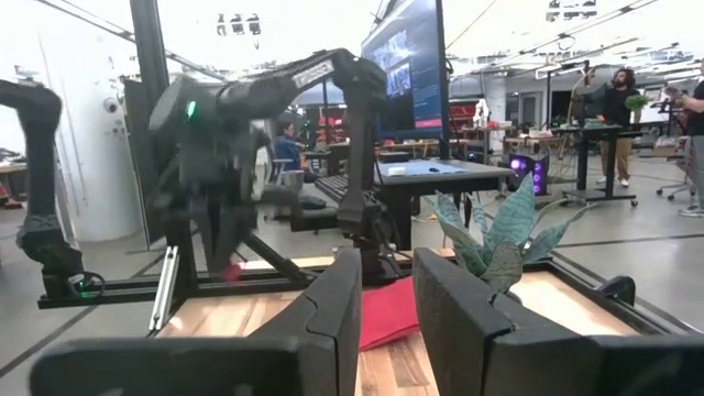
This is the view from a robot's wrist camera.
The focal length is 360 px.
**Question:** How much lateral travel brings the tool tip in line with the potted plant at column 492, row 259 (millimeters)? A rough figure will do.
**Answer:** right by 161 mm

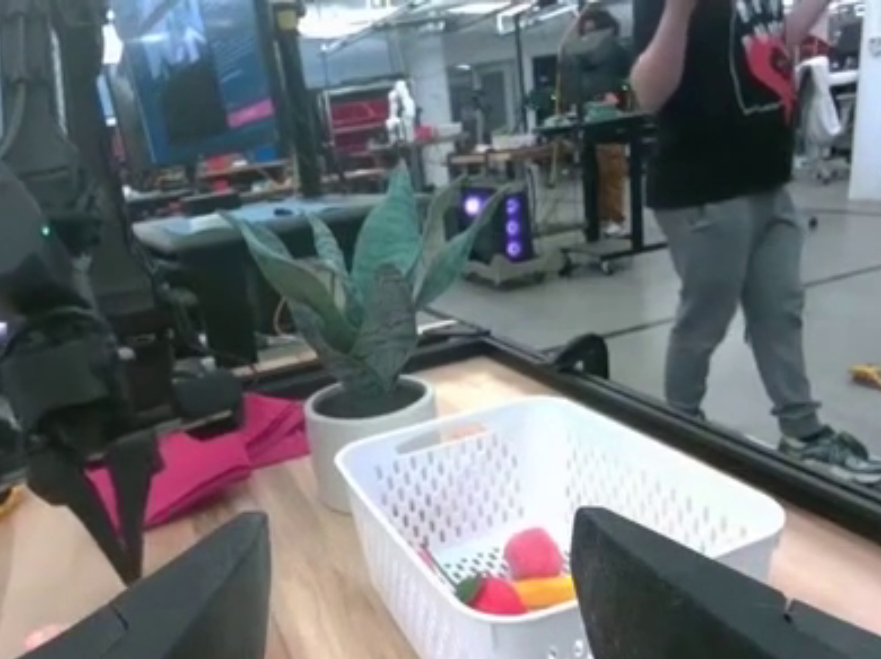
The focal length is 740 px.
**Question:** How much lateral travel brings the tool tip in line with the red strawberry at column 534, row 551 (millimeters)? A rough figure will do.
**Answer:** right by 90 mm

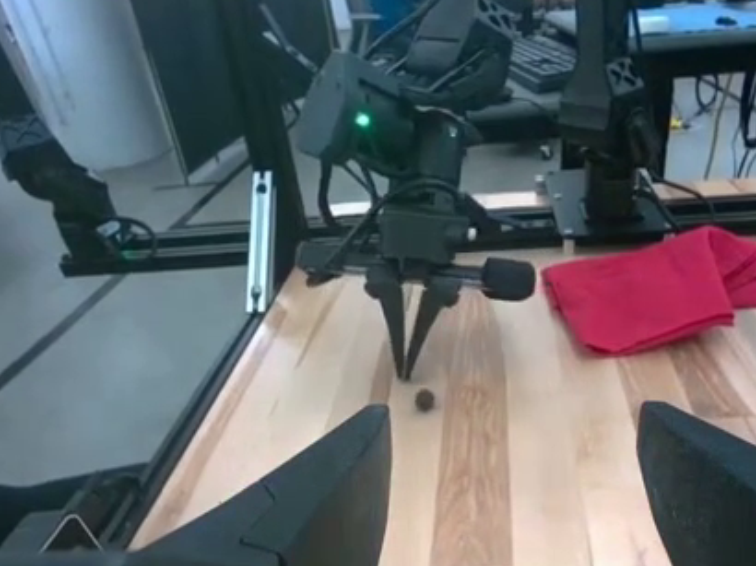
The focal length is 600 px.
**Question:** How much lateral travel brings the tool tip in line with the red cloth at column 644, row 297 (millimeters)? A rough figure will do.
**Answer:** right by 150 mm

